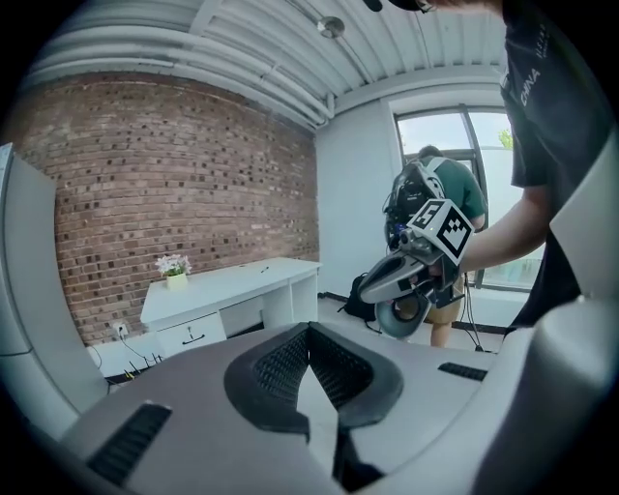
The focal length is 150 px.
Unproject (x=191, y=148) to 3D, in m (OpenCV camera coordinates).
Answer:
(-0.991, -0.834, 0.874)

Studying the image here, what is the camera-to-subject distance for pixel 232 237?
1261 mm

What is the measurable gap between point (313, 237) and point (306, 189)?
693 millimetres

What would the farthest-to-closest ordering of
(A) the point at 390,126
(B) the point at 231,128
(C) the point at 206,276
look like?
(A) the point at 390,126 > (B) the point at 231,128 > (C) the point at 206,276

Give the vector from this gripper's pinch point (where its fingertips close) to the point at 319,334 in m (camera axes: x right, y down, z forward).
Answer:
(-0.001, 0.006, -0.017)

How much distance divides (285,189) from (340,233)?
937 millimetres

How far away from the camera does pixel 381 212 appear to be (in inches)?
64.78

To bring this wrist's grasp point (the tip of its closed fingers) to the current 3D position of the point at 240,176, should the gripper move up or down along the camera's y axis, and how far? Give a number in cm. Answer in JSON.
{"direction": "up", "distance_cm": 74.9}

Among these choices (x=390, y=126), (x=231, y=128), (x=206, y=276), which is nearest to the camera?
(x=206, y=276)

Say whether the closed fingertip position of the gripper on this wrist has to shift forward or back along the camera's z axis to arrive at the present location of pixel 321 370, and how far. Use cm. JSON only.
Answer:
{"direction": "back", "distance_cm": 2.4}

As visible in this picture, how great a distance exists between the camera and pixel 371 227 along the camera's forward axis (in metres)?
1.74

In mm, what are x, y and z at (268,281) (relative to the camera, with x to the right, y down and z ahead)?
(-260, 211, 884)

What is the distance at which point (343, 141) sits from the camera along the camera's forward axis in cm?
177.9

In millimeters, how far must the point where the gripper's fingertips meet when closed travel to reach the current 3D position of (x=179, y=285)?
1016

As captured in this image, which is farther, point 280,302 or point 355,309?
point 355,309

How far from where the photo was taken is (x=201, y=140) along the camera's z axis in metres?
0.92

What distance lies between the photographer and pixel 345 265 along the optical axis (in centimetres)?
201.5

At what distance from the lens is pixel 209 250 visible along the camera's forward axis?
3.629ft

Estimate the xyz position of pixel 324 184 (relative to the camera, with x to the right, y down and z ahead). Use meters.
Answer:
(0.215, -0.955, 2.064)

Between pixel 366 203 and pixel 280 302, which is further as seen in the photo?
pixel 366 203

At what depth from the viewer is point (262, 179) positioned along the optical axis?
4.736 feet

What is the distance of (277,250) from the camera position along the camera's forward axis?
1.66 metres

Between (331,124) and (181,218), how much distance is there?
2.34m

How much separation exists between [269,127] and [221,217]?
122.8 centimetres

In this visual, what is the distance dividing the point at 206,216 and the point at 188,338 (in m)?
0.94

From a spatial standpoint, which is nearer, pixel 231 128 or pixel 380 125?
pixel 231 128

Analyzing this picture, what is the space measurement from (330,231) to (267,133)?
4.965ft
